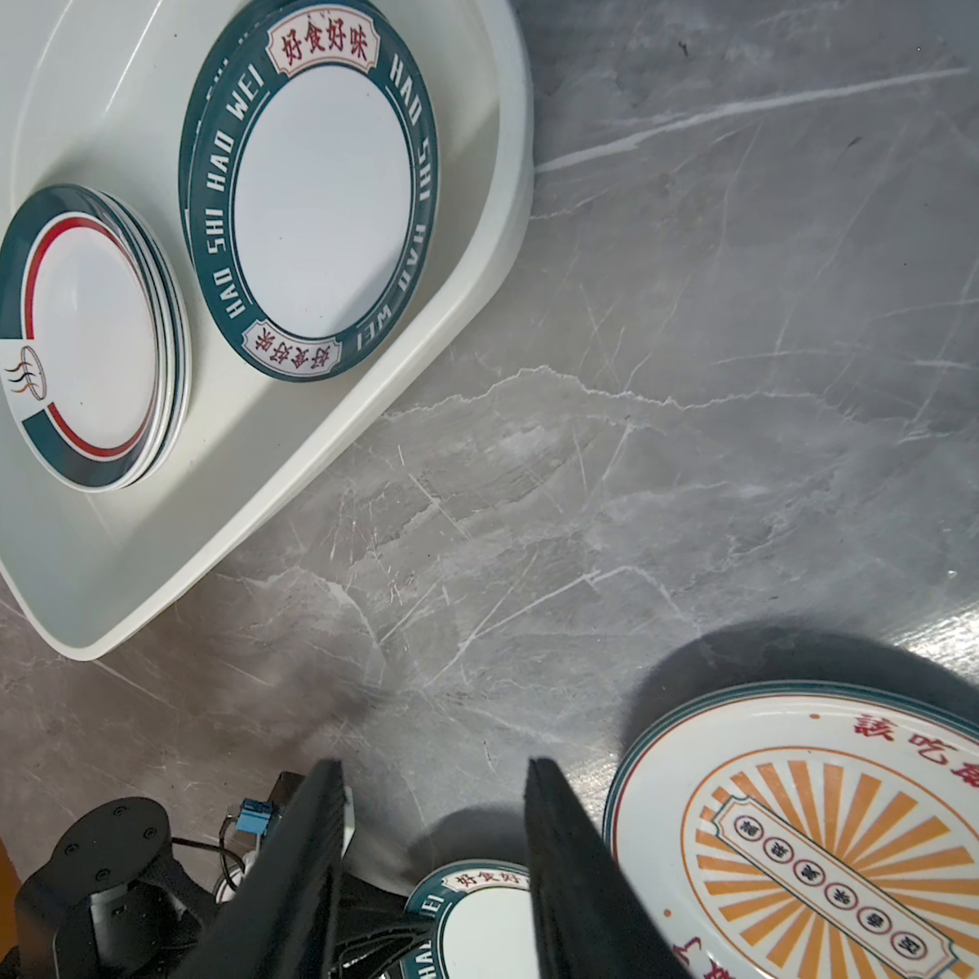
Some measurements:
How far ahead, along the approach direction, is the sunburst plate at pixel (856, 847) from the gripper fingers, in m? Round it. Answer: 0.09 meters
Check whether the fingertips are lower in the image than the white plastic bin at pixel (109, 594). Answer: yes
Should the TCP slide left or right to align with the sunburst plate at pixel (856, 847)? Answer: right
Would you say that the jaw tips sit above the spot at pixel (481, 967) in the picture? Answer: yes
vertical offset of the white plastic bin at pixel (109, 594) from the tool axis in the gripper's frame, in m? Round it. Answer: 0.18 meters down
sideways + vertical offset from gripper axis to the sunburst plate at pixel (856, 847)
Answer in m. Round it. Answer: 0.19 meters right, 0.16 meters down
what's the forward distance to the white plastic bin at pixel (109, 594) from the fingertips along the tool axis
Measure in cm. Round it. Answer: 28 centimeters
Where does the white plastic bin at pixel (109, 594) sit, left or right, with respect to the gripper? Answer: left
